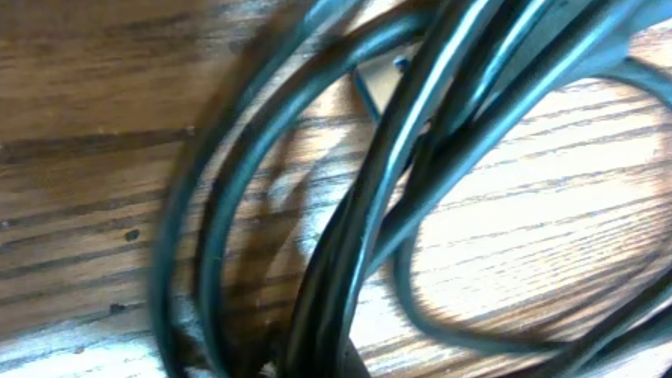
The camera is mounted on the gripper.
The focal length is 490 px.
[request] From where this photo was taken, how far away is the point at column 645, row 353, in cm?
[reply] I'd say 16.3 cm.
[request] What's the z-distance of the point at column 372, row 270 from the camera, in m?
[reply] Roughly 0.092 m.
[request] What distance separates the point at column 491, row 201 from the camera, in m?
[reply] Depth: 0.100 m.
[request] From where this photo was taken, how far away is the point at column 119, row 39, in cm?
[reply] About 5.9 cm from the camera.
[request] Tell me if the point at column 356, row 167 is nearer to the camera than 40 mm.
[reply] No.
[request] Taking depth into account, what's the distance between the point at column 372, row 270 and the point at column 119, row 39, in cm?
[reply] It's about 5.8 cm.
